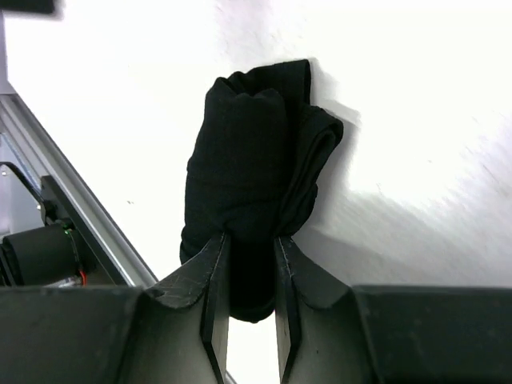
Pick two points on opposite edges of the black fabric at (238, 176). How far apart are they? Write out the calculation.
Real size ~ 5.7 cm
Opposite edges: (191, 157), (313, 206)
Apparent size = sqrt((313 - 191)**2 + (206 - 157)**2) = 131 px
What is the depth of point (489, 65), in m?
0.096
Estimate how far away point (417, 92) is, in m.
0.110
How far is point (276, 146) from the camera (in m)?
0.124
